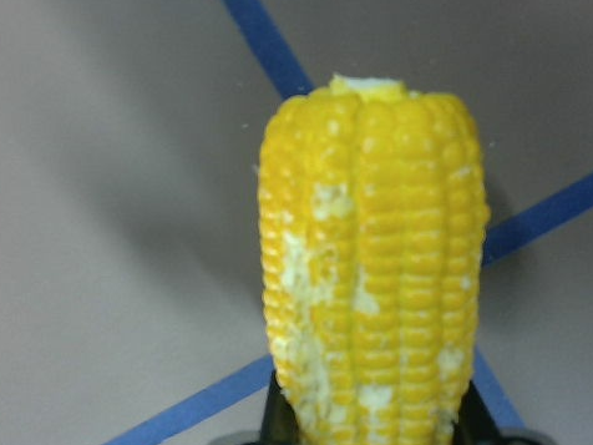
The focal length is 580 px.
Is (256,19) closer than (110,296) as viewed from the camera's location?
Yes

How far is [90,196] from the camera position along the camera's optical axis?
0.19m

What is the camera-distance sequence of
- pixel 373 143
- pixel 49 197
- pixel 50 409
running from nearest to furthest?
pixel 373 143, pixel 49 197, pixel 50 409

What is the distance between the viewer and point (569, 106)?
167 mm

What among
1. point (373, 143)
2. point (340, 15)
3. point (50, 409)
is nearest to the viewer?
point (373, 143)

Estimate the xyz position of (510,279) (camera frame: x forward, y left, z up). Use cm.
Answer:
(18.3, -6.8, -1.8)

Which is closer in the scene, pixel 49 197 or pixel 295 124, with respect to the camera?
pixel 295 124

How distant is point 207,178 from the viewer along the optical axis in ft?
0.59

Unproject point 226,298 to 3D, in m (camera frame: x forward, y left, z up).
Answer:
(0.192, 0.023, -0.025)

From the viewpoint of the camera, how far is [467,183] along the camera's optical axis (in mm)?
116

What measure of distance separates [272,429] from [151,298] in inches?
3.32

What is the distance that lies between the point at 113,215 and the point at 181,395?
67 mm

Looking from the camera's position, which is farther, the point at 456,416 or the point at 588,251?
the point at 588,251

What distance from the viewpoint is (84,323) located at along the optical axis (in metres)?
0.20

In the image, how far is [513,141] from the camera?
171mm

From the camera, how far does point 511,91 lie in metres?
0.17

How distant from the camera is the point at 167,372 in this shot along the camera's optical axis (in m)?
0.20

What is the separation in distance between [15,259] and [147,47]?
0.08m

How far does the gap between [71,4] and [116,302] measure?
94 millimetres

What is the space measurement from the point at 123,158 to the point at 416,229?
0.10 m

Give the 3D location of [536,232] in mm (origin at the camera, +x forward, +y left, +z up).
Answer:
(178, -75, -3)

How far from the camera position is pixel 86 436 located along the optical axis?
0.21 meters
